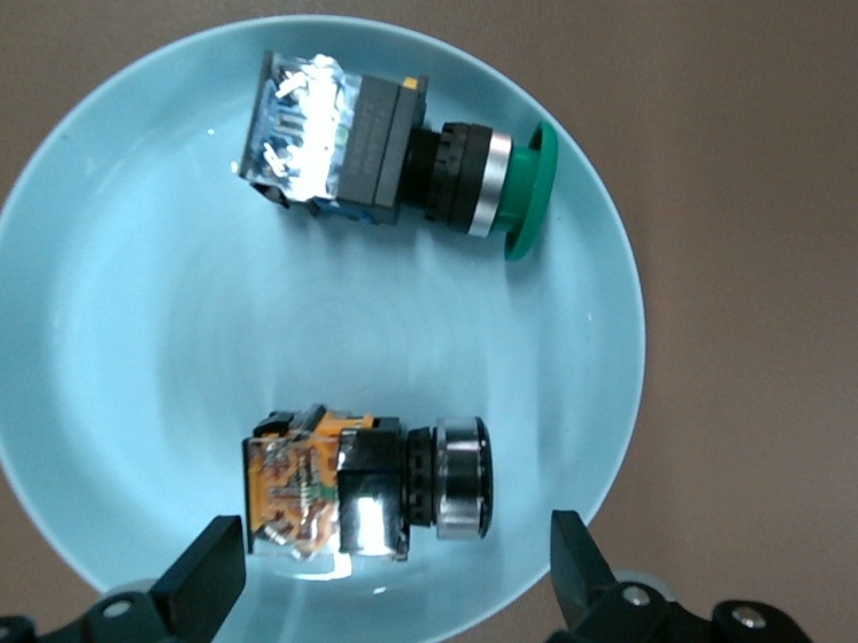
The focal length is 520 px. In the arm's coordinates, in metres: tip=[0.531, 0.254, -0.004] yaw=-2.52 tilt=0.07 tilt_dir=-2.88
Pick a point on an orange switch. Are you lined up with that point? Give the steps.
Orange switch: pixel (362, 494)
Going straight down, the gripper lands at: (400, 523)
Offset right in the picture ≈ -0.010 m
Offset up in the picture ≈ 0.021 m
Picture right, in the arm's axes = (cos(yaw), sin(yaw)) = (cos(-2.52), sin(-2.52)) = (-0.813, -0.582)
Picture up, in the arm's axes = (-sin(yaw), cos(yaw)) = (0.582, -0.813)
Move = offset right × picture right + offset up × picture up = -0.010 × (-0.813, -0.582) + 0.021 × (0.582, -0.813) = (0.020, -0.011) m
Target = tip + move = (0.531, 0.254) + (0.020, -0.011) = (0.551, 0.243) m
Length of the move = √(0.020² + (-0.011)²) = 0.023 m
Lined up (within 0.02 m)? 0.023 ≥ 0.02, so no
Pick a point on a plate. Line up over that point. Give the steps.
Plate: pixel (122, 322)
Going straight down, the gripper lands at: (400, 523)
Offset right in the picture ≈ -0.082 m
Offset up in the picture ≈ 0.066 m
Picture right, in the arm's axes = (cos(yaw), sin(yaw)) = (cos(-2.52), sin(-2.52)) = (-0.813, -0.582)
Picture up, in the arm's axes = (-sin(yaw), cos(yaw)) = (0.582, -0.813)
Move = offset right × picture right + offset up × picture up = -0.082 × (-0.813, -0.582) + 0.066 × (0.582, -0.813) = (0.105, -0.006) m
Target = tip + move = (0.531, 0.254) + (0.105, -0.006) = (0.636, 0.248) m
Length of the move = √(0.105² + (-0.006)²) = 0.105 m
Lined up to begin with (within 0.02 m)? 0.105 ≥ 0.02, so no
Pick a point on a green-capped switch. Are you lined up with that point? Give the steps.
Green-capped switch: pixel (390, 146)
Going straight down, the gripper lands at: (400, 523)
Offset right in the picture ≈ 0.001 m
Offset up in the picture ≈ 0.111 m
Picture right, in the arm's axes = (cos(yaw), sin(yaw)) = (cos(-2.52), sin(-2.52)) = (-0.813, -0.582)
Picture up, in the arm's axes = (-sin(yaw), cos(yaw)) = (0.582, -0.813)
Move = offset right × picture right + offset up × picture up = 0.001 × (-0.813, -0.582) + 0.111 × (0.582, -0.813) = (0.064, -0.091) m
Target = tip + move = (0.531, 0.254) + (0.064, -0.091) = (0.595, 0.163) m
Length of the move = √(0.064² + (-0.091)²) = 0.111 m
Lined up (within 0.02 m)? 0.111 ≥ 0.02, so no
